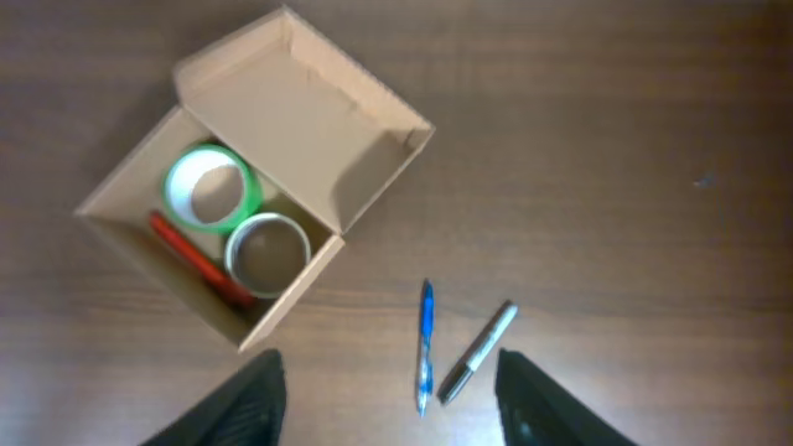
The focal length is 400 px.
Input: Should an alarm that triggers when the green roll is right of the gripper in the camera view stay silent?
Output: yes
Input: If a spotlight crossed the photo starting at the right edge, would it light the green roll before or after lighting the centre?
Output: after
